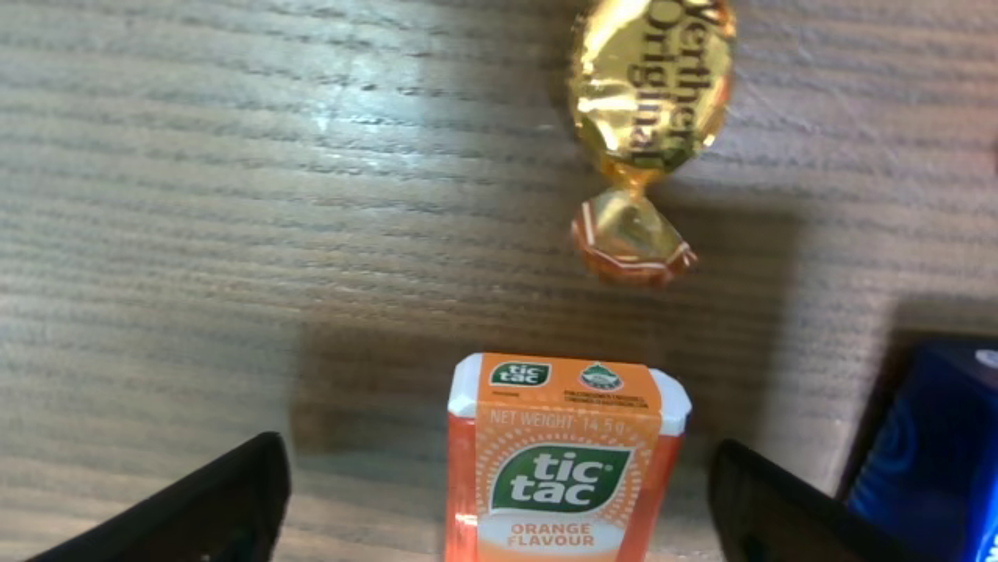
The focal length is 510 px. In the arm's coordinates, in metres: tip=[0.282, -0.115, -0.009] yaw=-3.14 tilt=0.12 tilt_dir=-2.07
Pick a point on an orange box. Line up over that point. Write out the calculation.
Orange box: pixel (565, 445)
Going straight down, the gripper lands at: (489, 469)
Error right in the picture ~ 0.013 m
Error up in the picture ~ 0.013 m
Picture right, in the arm's axes = (cos(yaw), sin(yaw)) = (cos(-3.14), sin(-3.14)) = (-1.000, -0.002)
Picture up, in the arm's axes = (-sin(yaw), cos(yaw)) = (0.002, -1.000)
Move = error right * picture right + error up * picture up = 0.013 * (-1.000, -0.002) + 0.013 * (0.002, -1.000) = (-0.013, -0.013) m
Goal = tip + move = (0.282, -0.115) + (-0.013, -0.013) = (0.269, -0.128) m
Length of the move = sqrt((-0.013)**2 + (-0.013)**2) = 0.018 m
Already lined up (within 0.02 m)? 0.018 < 0.02, so yes
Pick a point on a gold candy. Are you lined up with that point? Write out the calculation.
Gold candy: pixel (643, 85)
Going straight down, the gripper lands at: (489, 469)
Error right in the picture ~ 0.021 m
Error up in the picture ~ 0.068 m
Picture right, in the arm's axes = (cos(yaw), sin(yaw)) = (cos(-3.14), sin(-3.14)) = (-1.000, -0.002)
Picture up, in the arm's axes = (-sin(yaw), cos(yaw)) = (0.002, -1.000)
Move = error right * picture right + error up * picture up = 0.021 * (-1.000, -0.002) + 0.068 * (0.002, -1.000) = (-0.021, -0.068) m
Goal = tip + move = (0.282, -0.115) + (-0.021, -0.068) = (0.261, -0.183) m
Length of the move = sqrt((-0.021)**2 + (-0.068)**2) = 0.071 m
Lined up (within 0.02 m)? 0.071 >= 0.02, so no
